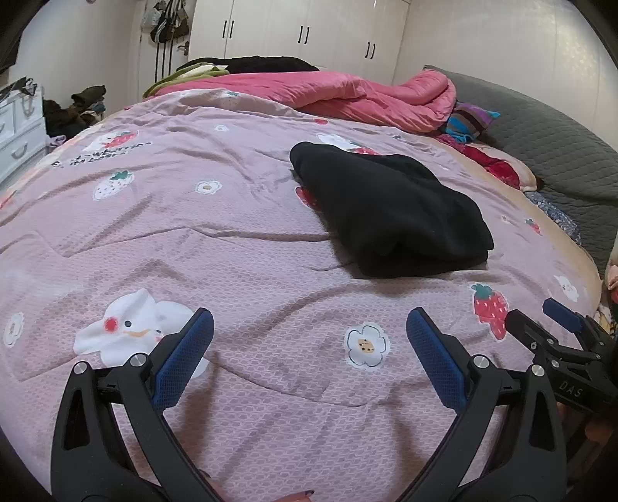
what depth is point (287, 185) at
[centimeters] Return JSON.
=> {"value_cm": 32.0}
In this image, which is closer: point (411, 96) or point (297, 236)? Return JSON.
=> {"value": "point (297, 236)"}
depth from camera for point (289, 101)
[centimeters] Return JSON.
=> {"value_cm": 73.1}
